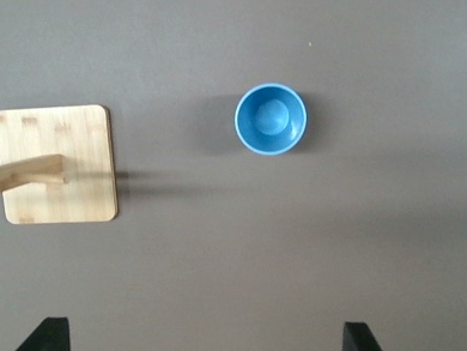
Measured side to side, is the cup near (271,120) larger than 14 cm? Answer yes or no.
no
